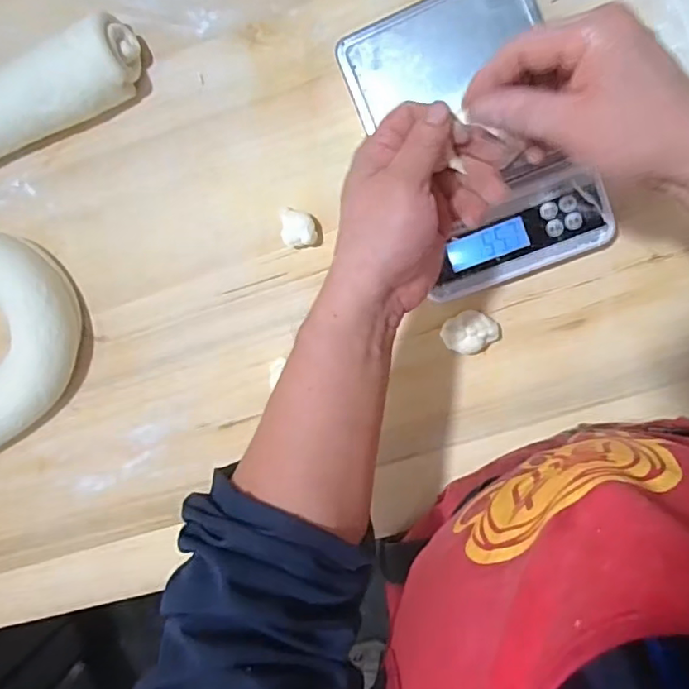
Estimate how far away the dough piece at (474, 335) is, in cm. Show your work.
Endpoints: (439, 333), (502, 333)
Physical size ≈ 5.1 cm
Size in the image = 502 − 439 = 63 px
Focal length ≈ 570 px
Distance = focal length × physical size / size in the image = 570 × 5.1 / 63 = 46.1 cm
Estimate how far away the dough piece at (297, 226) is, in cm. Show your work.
Endpoints: (293, 208), (293, 249)
Physical size ≈ 3.4 cm
Size in the image = 249 − 208 = 41 px
Distance = focal length × physical size / size in the image = 570 × 3.4 / 41 = 47.3 cm
